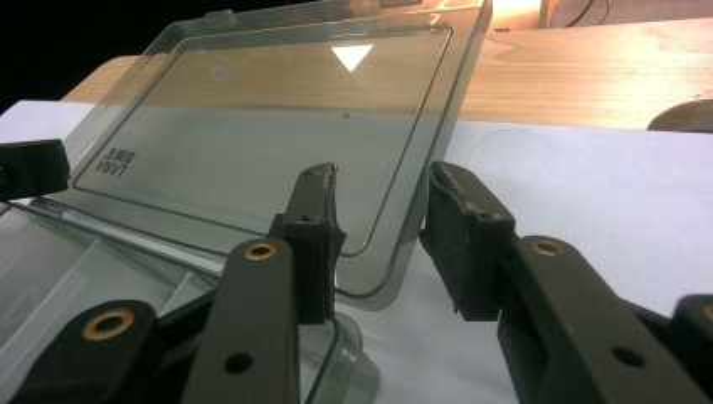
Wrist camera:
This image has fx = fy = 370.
point [396, 366] vs point [32, 229] closest - Point [396, 366]
point [570, 297] camera range - 5.7 centimetres
camera depth of point [387, 318] - 12.0 centimetres
proximity winner point [703, 177] vs point [648, 127] - Point [703, 177]
